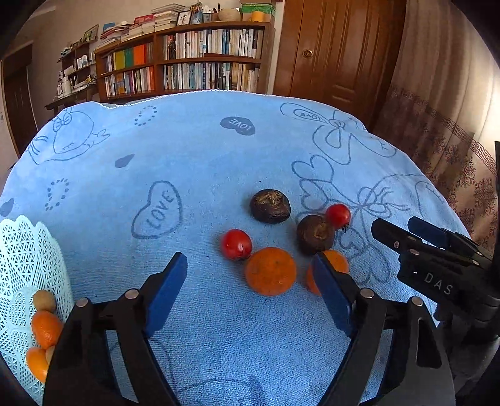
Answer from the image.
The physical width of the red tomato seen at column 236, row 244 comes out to 27 mm.
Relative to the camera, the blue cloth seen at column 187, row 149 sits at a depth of 268 mm.
